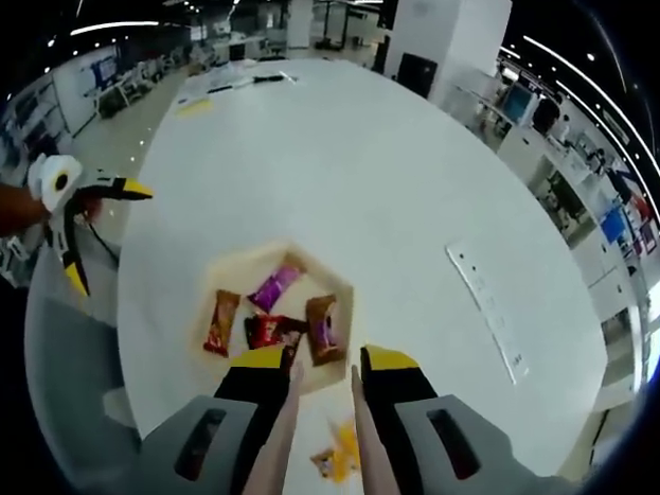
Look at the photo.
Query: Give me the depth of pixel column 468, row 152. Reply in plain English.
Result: Roughly 0.61 meters.
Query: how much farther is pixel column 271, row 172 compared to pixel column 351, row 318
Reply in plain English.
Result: About 0.17 meters further away.
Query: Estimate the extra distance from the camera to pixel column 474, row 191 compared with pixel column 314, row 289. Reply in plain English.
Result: About 0.19 meters further away.
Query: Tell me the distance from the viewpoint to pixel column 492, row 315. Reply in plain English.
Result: Roughly 0.30 meters.
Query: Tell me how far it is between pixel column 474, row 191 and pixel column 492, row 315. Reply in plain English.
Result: About 0.33 meters.
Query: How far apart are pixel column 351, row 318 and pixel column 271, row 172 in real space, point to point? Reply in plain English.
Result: Somewhere around 0.33 meters.
